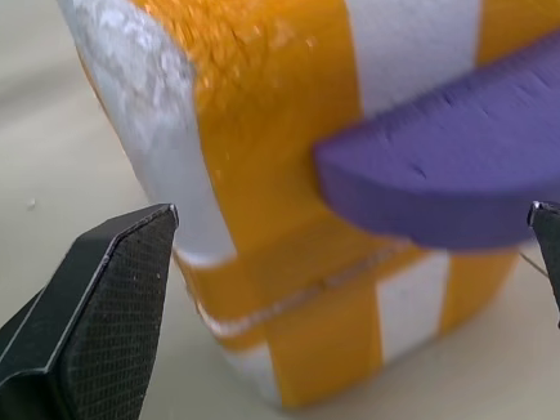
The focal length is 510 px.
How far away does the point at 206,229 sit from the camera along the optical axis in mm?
133

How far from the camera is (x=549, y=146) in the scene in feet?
0.391

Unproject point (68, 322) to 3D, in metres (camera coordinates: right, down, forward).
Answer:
(-0.026, 0.014, 0.063)

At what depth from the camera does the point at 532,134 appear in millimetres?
122

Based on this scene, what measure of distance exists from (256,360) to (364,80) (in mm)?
124

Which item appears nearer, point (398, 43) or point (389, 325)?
point (398, 43)

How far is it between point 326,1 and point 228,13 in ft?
0.071

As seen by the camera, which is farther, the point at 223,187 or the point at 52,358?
the point at 223,187

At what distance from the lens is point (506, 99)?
5.13 inches

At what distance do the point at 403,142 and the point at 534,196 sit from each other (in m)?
0.032

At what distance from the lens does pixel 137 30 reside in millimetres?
112

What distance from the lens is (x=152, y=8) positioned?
0.113 metres

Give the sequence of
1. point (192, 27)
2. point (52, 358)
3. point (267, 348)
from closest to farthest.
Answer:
point (52, 358), point (192, 27), point (267, 348)

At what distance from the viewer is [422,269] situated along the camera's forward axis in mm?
204

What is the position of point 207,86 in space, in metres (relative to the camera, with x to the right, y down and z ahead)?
(-0.015, -0.026, 0.105)

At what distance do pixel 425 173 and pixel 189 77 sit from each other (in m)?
0.057

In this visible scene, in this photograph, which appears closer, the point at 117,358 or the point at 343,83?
the point at 117,358

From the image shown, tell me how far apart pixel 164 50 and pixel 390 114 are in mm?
59

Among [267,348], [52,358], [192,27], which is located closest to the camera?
[52,358]

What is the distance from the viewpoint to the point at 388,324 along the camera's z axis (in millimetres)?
224

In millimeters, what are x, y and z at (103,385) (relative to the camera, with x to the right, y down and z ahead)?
(-23, 23, 67)

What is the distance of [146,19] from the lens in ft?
0.366
